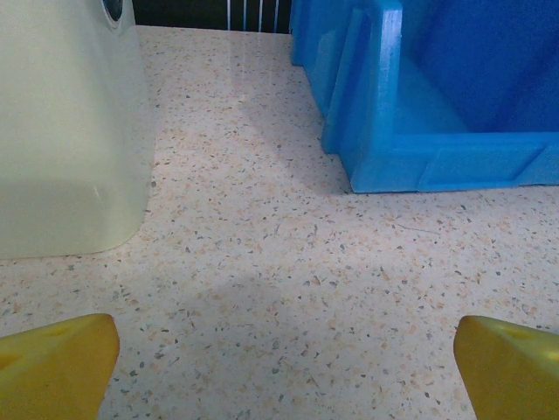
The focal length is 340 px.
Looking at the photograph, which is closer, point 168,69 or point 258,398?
point 258,398

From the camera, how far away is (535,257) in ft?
0.700

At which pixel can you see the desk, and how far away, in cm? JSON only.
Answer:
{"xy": [263, 290], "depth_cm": 18.0}

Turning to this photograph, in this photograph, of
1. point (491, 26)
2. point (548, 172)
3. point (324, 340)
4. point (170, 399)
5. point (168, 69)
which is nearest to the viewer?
point (170, 399)

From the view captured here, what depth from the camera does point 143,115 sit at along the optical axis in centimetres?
20.0

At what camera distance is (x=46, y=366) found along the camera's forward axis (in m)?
0.068

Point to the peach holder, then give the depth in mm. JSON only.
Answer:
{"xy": [61, 131], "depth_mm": 124}

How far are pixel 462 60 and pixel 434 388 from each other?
0.851ft

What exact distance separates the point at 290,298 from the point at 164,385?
0.071 m

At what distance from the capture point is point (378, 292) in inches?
7.32

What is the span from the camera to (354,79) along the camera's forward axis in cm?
19.5

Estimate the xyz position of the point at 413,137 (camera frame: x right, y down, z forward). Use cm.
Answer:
(7.4, -4.0, 18.8)

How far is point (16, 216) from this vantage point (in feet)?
0.492

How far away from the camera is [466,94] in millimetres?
285

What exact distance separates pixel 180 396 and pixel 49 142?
0.115 meters

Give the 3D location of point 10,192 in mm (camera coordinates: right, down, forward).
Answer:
(-111, -7, 138)

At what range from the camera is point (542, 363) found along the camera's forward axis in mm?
64

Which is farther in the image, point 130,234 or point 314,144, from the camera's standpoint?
point 314,144
